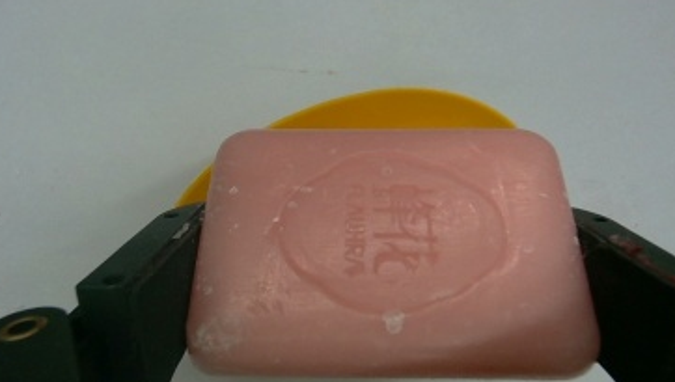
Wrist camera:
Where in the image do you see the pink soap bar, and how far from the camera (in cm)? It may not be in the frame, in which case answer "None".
column 390, row 258, 7.4 cm

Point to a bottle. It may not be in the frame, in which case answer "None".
None

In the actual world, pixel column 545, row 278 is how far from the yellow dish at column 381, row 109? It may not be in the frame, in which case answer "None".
Approximately 8.2 cm

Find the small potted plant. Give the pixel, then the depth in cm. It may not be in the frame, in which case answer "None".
None

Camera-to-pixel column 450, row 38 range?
Approximately 22.0 cm

